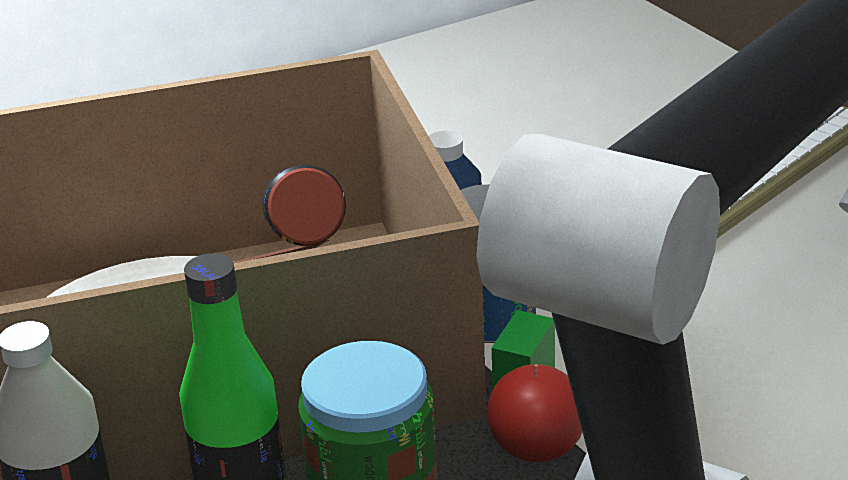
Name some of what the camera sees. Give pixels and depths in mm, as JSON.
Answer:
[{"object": "jar", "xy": [304, 205], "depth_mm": 1148}]

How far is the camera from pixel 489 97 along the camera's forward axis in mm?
1592

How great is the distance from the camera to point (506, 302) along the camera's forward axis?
1205mm

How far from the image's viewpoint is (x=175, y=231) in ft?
4.368

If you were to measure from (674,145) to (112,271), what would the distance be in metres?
0.701

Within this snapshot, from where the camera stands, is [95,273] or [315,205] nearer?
[315,205]

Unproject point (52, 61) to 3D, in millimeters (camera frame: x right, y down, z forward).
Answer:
(-375, -180, 1536)

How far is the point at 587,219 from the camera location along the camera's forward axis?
0.657 meters

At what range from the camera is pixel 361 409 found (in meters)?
0.949

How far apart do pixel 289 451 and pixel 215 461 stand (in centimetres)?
15.9

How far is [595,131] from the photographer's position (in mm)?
1519

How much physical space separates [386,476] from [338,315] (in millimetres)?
142

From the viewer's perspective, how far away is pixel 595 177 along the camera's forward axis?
0.665 metres

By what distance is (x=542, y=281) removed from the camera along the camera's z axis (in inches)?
26.52

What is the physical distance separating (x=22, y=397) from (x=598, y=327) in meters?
0.403

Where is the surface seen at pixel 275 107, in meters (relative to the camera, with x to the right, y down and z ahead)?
(-0.126, -0.113, 1.295)

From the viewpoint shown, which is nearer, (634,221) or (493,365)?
(634,221)
